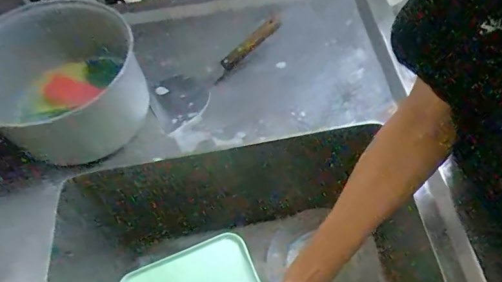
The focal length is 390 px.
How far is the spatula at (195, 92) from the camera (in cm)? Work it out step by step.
Endpoints: (150, 99), (280, 25)
Physical size ≈ 25.1 cm
Size in pixels = √((280 − 150)² + (99 − 25)²) = 150 px
Depth = focal length × physical size / size in pixels = 390 × 25.1 / 150 = 65.3 cm
